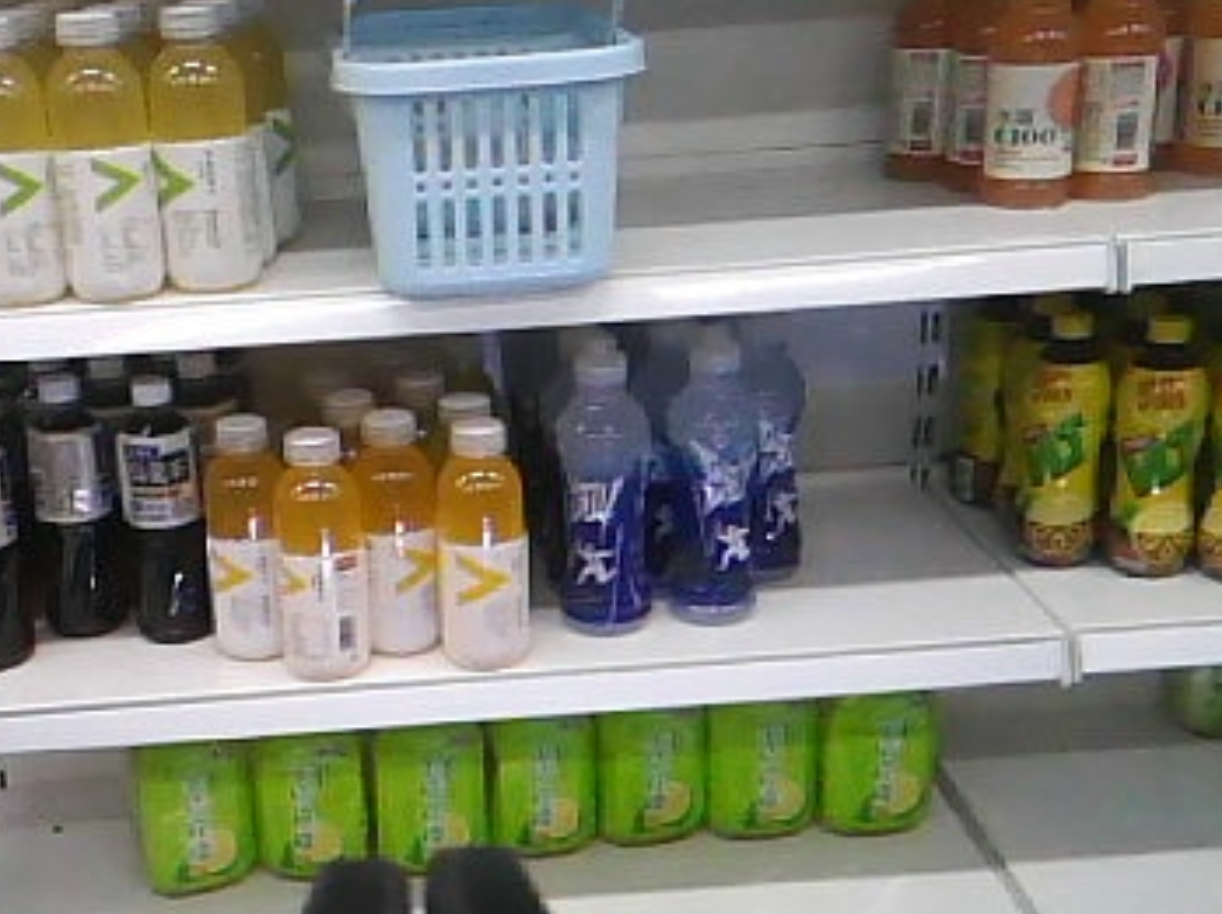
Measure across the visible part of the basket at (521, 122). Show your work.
True span ≈ 16.4 cm
Edges: (358, 132), (616, 117)
Apparent span = √((616 − 358)² + (132 − 117)²) = 258 px
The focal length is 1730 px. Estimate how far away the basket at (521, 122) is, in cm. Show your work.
Depth = focal length × true span ÷ apparent span = 1730 × 16.4 ÷ 258 = 110.0 cm
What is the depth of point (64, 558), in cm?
136.1
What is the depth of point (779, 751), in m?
1.483
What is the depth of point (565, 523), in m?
1.359
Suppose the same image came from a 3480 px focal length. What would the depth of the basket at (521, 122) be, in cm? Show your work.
Depth = focal length × true span ÷ apparent span = 3480 × 16.4 ÷ 258 = 221.2 cm
